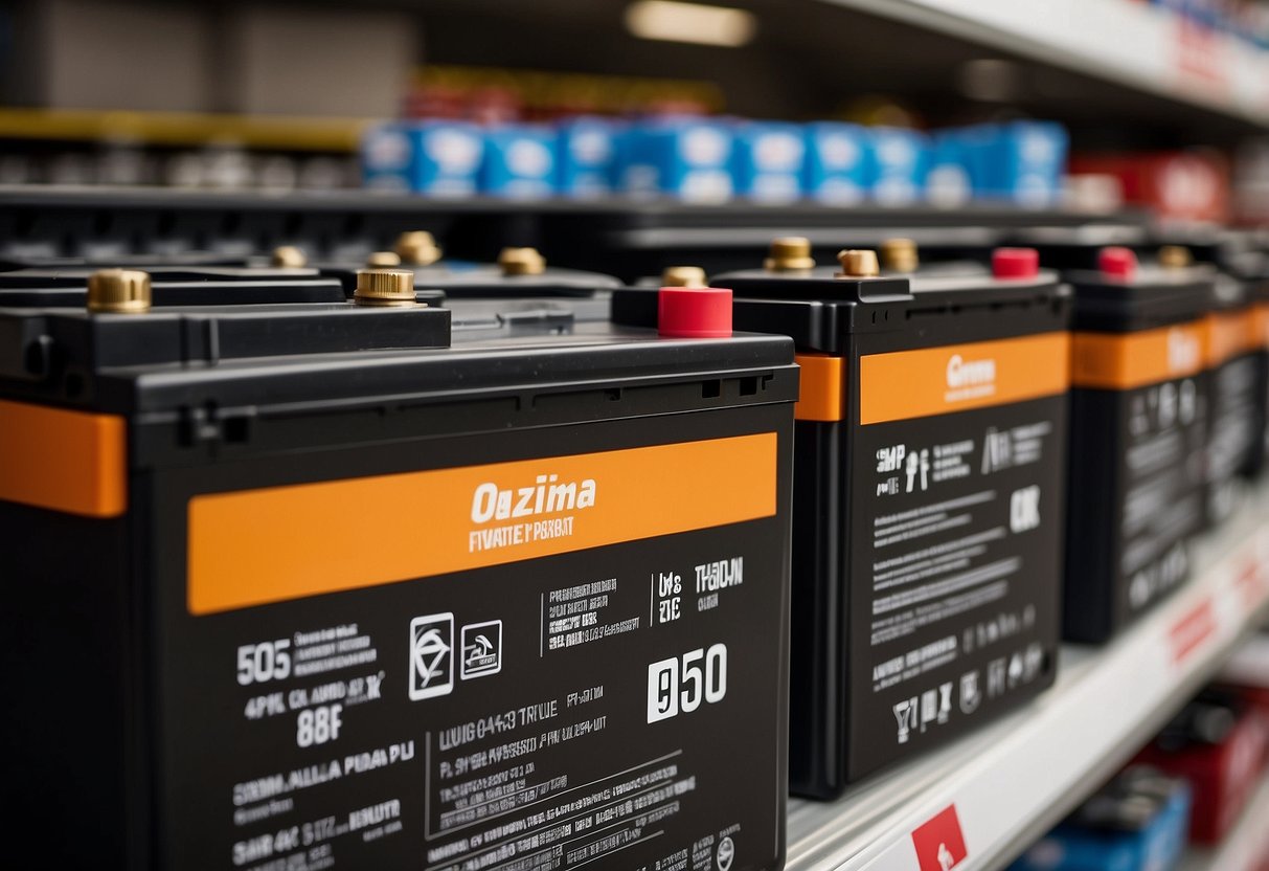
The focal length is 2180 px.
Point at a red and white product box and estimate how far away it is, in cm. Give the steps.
Pixel: (1166, 180)
Edge pixels: (1071, 161), (1228, 195)
Apparent size = √((1228 − 1071)² + (195 − 161)²) = 161 px
Physical size ≈ 14.3 cm
Distance = focal length × physical size ÷ apparent size = 2180 × 14.3 ÷ 161 = 193.6 cm
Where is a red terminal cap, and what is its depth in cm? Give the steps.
Pixel: (695, 312)
Edge pixels: (656, 311), (730, 312)
Apparent size = √((730 − 656)² + (312 − 311)²) = 74 px
Physical size ≈ 2.4 cm
Distance = focal length × physical size ÷ apparent size = 2180 × 2.4 ÷ 74 = 70.7 cm
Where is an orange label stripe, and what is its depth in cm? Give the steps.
Pixel: (466, 519)
Edge pixels: (191, 560), (775, 473)
Apparent size = √((775 − 191)² + (560 − 473)²) = 590 px
Physical size ≈ 17.6 cm
Distance = focal length × physical size ÷ apparent size = 2180 × 17.6 ÷ 590 = 65.0 cm
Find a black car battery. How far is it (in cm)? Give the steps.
Pixel: (913, 499)
Edge pixels: (910, 755), (918, 274)
Apparent size = √((918 − 910)² + (755 − 274)²) = 481 px
Physical size ≈ 17.8 cm
Distance = focal length × physical size ÷ apparent size = 2180 × 17.8 ÷ 481 = 80.7 cm
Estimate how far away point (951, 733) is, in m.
0.856
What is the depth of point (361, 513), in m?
0.632
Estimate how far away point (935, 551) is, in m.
0.820
